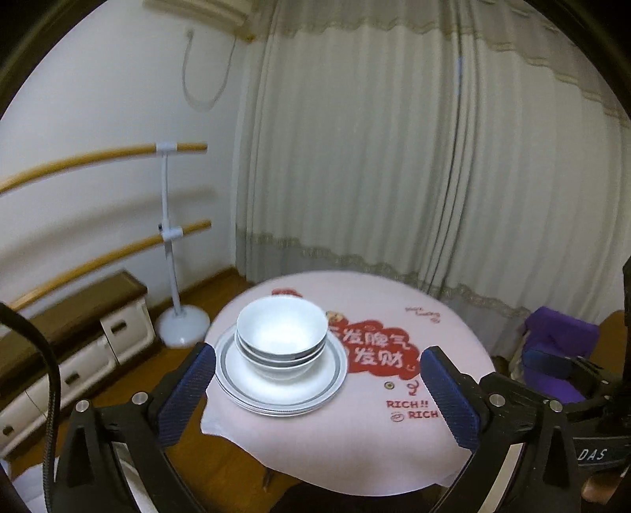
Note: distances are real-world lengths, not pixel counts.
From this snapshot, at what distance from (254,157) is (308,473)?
1616mm

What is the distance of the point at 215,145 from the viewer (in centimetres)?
121.7

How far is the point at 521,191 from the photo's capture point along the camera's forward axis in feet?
2.664

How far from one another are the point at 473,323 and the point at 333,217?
980mm

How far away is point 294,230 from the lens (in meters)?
1.550

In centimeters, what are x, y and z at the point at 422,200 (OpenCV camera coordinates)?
(50.1, -33.8, 108.5)

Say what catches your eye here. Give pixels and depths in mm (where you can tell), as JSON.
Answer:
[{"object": "low brown-topped cabinet", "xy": [79, 328]}, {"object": "pink cloth", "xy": [355, 446], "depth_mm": 292}]

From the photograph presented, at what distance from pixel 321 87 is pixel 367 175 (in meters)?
0.567

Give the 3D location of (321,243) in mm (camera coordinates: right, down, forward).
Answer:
(31, -170, 1491)

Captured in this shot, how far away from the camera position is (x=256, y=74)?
117.4 centimetres

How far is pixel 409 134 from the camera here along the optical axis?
98.8 cm

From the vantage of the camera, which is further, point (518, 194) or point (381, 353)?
point (518, 194)

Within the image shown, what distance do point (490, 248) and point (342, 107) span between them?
1009 mm

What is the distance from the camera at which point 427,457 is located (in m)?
0.270

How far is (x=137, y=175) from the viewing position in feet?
2.873

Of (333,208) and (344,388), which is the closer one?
(344,388)

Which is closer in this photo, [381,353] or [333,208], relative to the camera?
[381,353]

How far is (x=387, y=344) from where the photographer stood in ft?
1.617
